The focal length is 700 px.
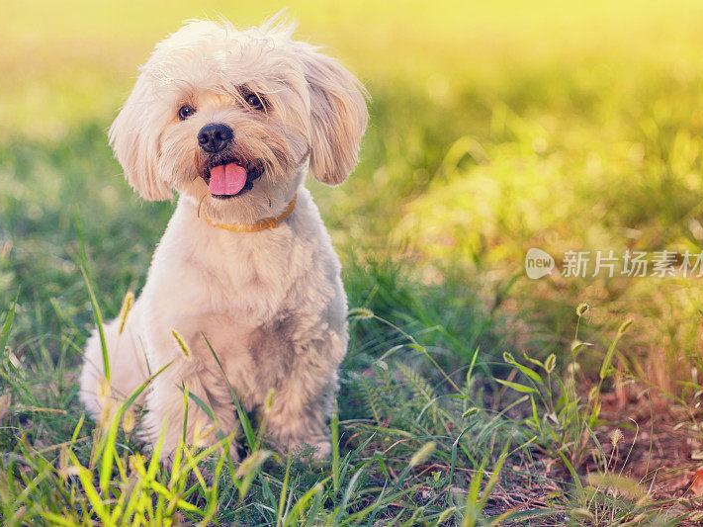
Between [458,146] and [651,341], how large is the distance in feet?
8.07

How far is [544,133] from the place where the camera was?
192 inches

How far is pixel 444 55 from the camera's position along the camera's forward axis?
27.6 feet

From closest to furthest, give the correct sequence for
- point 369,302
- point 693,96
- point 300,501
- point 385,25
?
1. point 300,501
2. point 369,302
3. point 693,96
4. point 385,25

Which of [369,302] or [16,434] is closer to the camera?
[16,434]

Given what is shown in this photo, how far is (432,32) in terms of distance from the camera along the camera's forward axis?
10.4m

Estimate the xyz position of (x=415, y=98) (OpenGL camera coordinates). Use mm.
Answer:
(563, 1447, -6104)

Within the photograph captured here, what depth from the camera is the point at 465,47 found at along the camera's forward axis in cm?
890

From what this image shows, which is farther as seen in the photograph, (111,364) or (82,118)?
(82,118)

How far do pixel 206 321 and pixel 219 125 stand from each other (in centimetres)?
61

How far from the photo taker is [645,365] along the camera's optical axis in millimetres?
2901

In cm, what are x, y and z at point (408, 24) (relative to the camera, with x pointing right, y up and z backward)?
(92, 383, -1116)

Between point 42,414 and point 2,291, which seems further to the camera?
point 2,291

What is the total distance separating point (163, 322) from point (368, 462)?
2.53 ft

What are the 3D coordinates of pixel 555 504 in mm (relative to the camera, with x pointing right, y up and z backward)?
(627, -743, -2145)

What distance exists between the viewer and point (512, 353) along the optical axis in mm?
3044

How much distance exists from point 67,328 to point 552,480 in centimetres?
220

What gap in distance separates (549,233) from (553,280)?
420 mm

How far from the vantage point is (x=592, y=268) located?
3.47m

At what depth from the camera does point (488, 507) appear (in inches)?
86.0

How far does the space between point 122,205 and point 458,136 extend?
2.48 metres

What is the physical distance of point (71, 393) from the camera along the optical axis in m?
2.73

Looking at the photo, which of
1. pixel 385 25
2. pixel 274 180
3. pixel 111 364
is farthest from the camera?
pixel 385 25
